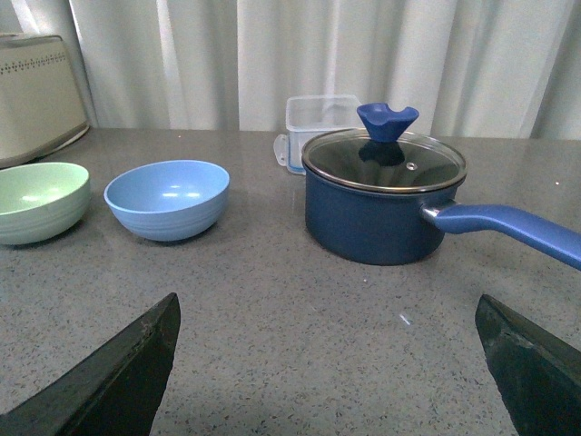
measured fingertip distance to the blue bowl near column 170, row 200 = 15.5 inches
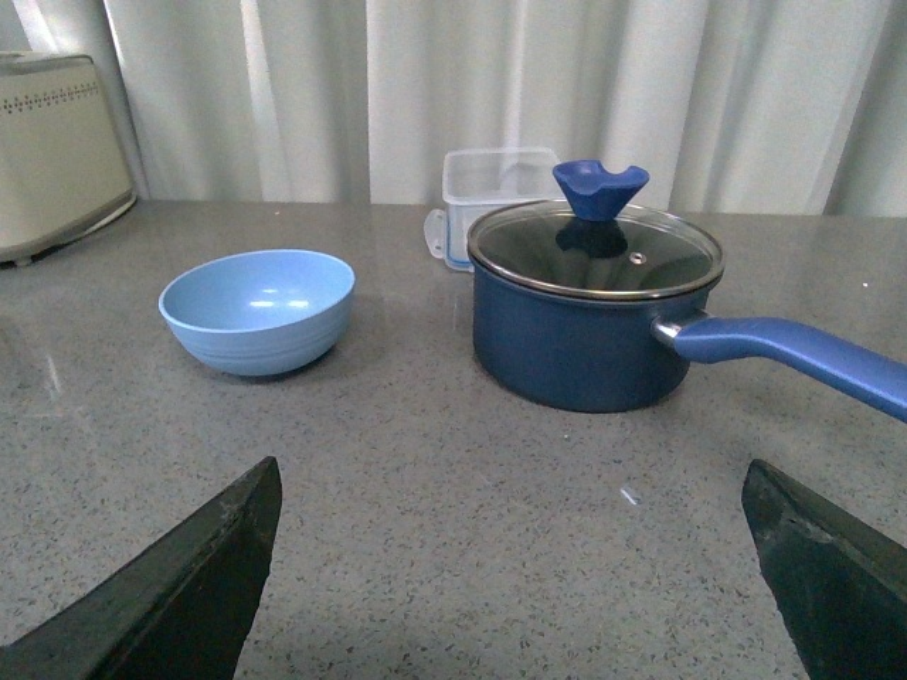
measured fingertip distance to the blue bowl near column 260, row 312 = 15.5 inches
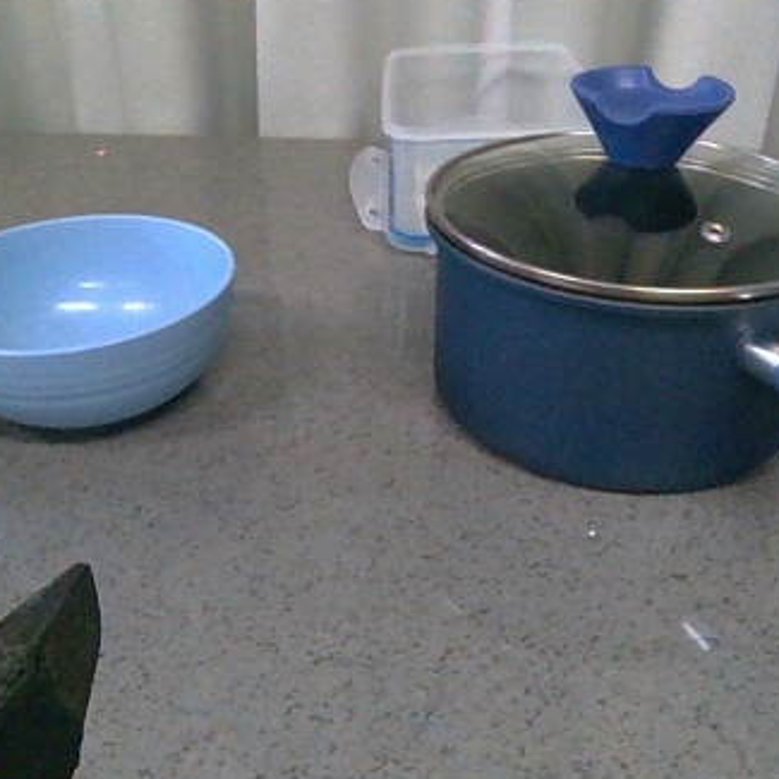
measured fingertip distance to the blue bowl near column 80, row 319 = 15.5 inches
